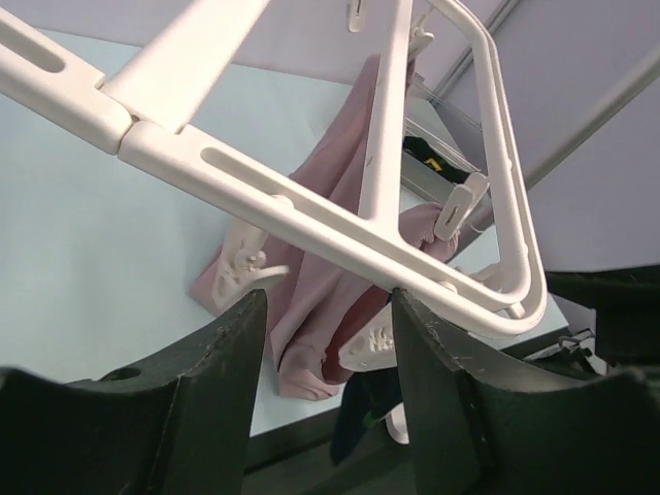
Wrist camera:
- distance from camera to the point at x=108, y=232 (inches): 20.9
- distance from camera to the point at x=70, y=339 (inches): 17.4
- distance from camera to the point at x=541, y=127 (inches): 37.4
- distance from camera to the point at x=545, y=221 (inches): 37.8
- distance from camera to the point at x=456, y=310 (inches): 6.7
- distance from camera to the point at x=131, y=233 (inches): 21.4
